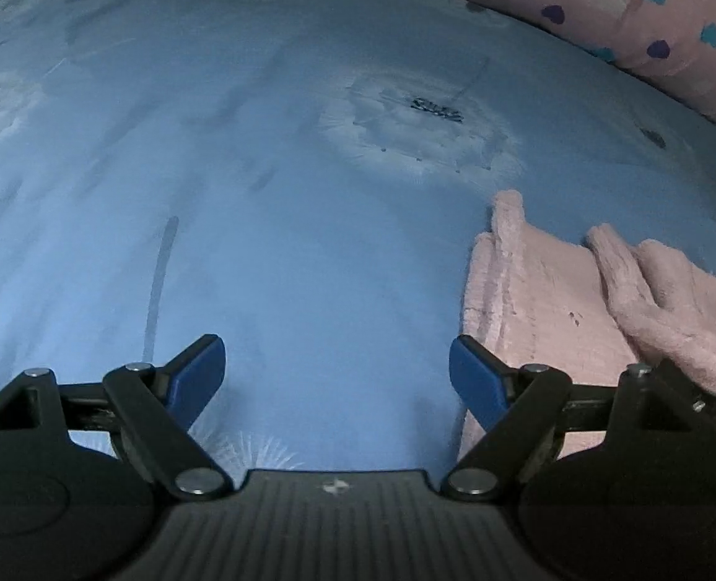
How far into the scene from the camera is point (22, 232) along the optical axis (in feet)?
0.678

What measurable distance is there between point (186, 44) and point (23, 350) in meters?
0.314

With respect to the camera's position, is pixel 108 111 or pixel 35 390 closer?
pixel 35 390

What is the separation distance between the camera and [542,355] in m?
0.194

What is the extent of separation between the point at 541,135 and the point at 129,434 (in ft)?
1.347

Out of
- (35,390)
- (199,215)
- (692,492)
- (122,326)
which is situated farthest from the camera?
(199,215)

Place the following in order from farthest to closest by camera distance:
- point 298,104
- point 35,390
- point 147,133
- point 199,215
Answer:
point 298,104
point 147,133
point 199,215
point 35,390

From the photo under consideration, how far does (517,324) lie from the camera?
0.201m

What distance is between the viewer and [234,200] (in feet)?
0.839

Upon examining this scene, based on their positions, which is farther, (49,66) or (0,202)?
(49,66)

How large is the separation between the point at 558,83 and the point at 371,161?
1.141ft

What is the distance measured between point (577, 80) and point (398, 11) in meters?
0.259

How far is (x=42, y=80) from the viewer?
28.8cm

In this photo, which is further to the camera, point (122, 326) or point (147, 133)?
point (147, 133)

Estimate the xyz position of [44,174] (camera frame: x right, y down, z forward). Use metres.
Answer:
(-0.196, -0.067, 0.234)

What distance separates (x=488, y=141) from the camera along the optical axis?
13.82 inches

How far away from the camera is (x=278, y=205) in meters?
0.261

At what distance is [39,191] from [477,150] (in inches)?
12.22

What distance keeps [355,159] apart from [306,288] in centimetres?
11.3

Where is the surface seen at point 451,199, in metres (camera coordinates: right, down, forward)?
(0.061, -0.059, 0.295)

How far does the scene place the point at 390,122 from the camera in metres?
0.336

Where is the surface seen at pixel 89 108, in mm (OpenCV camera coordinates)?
(-198, -129, 279)

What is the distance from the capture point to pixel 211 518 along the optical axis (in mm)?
55
